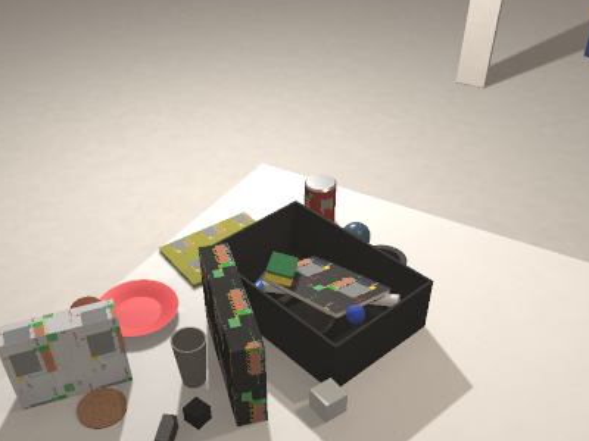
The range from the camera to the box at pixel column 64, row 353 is 1.13 meters.
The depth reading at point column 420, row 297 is 1.28 meters.
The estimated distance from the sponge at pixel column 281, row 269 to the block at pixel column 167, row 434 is 0.42 meters.
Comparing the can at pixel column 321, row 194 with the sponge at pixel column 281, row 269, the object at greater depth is the can.
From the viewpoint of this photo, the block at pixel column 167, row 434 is 1.09 meters away.
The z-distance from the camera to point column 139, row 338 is 1.32 meters.
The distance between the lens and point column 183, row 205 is 2.81 meters.
